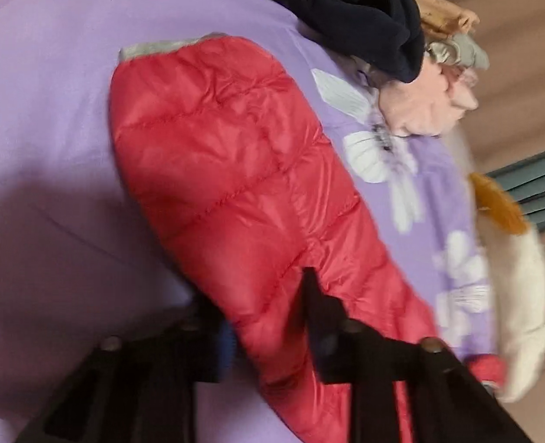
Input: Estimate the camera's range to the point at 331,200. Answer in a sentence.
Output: Along the camera's viewing axis, the point at 331,200 is 133 mm out.
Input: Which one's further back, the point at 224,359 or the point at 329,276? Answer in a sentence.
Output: Depth comparison of the point at 224,359 and the point at 329,276: the farther is the point at 329,276.
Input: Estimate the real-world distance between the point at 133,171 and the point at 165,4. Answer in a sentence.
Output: As the crow flies, the point at 133,171 to the point at 165,4 is 124 mm.
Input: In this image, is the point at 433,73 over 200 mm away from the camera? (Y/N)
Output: Y
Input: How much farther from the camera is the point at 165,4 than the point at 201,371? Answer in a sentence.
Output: The depth offset of the point at 165,4 relative to the point at 201,371 is 44 mm.
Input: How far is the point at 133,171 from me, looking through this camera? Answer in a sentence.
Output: Measured from the camera, the point at 133,171 is 86 mm away.
